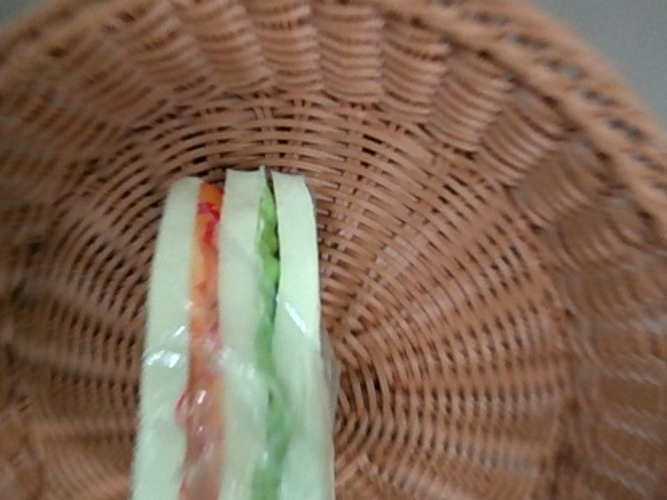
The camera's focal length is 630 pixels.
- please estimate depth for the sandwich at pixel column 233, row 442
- 15.0 cm
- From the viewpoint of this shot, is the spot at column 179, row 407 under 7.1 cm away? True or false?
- false
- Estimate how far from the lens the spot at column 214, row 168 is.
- 21.7 cm
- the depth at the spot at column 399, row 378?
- 22.9 cm
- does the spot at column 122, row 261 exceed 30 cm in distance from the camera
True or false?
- false
